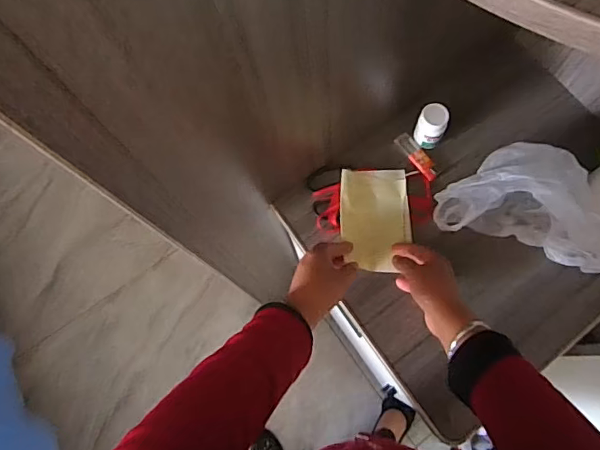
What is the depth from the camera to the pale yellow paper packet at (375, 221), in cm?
65.1
